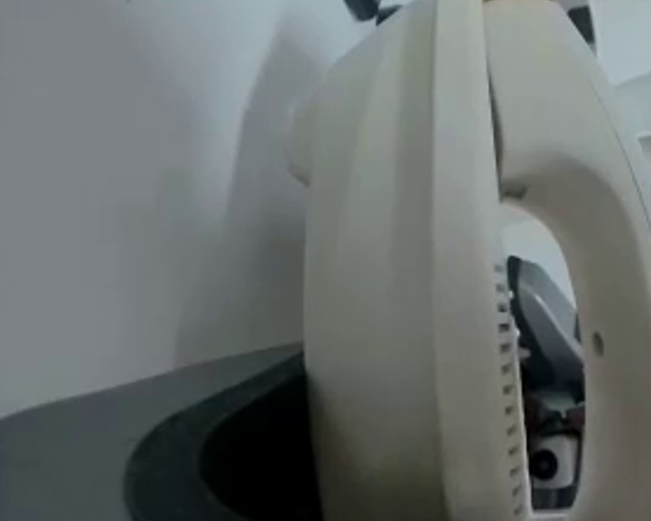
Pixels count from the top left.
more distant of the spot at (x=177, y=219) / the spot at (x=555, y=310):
The spot at (x=555, y=310).
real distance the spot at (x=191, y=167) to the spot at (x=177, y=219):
19 millimetres.
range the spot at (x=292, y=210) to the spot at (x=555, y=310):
142 millimetres.
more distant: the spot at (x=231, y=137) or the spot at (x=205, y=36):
The spot at (x=231, y=137).
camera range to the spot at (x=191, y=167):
136 millimetres.
